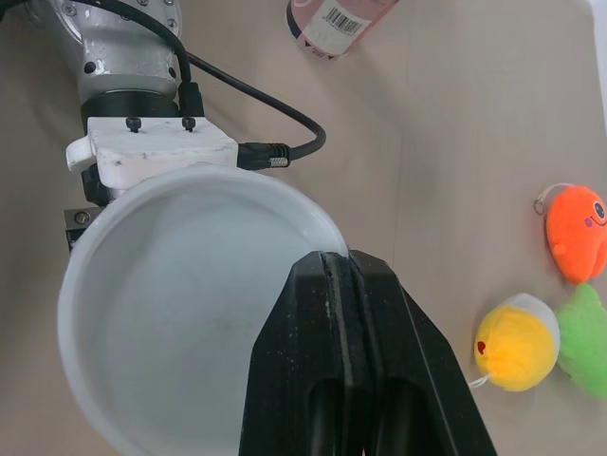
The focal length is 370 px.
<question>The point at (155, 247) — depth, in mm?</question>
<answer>94mm</answer>
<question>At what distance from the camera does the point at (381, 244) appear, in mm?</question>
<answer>295mm</answer>
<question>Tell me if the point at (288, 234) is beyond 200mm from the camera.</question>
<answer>no</answer>
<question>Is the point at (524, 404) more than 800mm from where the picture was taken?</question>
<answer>no</answer>
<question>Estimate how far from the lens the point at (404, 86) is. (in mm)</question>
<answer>348mm</answer>
